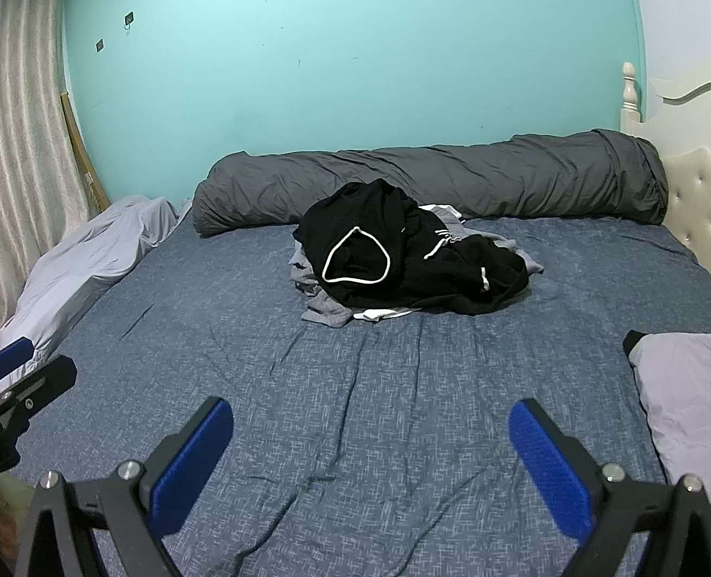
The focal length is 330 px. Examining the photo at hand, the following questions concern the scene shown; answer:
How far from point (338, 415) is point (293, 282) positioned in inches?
16.81

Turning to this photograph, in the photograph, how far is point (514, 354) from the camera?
0.552 meters

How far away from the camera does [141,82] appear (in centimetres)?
118.2

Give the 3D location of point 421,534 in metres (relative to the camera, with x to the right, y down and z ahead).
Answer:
(0.081, 0.314, 0.334)

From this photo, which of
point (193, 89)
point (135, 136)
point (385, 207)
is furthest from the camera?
point (135, 136)

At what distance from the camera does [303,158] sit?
119.0 cm

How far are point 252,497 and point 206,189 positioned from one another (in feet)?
3.500

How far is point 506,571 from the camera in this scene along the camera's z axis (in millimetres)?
257

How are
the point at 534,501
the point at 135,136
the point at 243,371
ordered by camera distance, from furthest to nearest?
the point at 135,136
the point at 243,371
the point at 534,501

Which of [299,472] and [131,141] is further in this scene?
[131,141]

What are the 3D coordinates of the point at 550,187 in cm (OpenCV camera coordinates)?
(60.1, -32.6, 87.3)

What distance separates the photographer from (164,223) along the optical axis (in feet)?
4.422

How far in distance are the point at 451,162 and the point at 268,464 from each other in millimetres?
1005

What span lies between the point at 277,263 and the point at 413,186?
487 mm

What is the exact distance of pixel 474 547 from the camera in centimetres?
30.0

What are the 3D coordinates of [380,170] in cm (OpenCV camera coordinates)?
(8.0, -40.3, 108.0)

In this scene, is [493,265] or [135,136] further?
[135,136]

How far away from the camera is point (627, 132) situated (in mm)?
868

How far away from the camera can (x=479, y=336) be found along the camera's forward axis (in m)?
0.604

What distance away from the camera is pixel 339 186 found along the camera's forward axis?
1.072 meters

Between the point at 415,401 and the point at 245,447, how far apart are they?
0.968 feet

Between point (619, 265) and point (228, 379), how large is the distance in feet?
3.227

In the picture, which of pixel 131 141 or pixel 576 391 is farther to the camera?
pixel 131 141
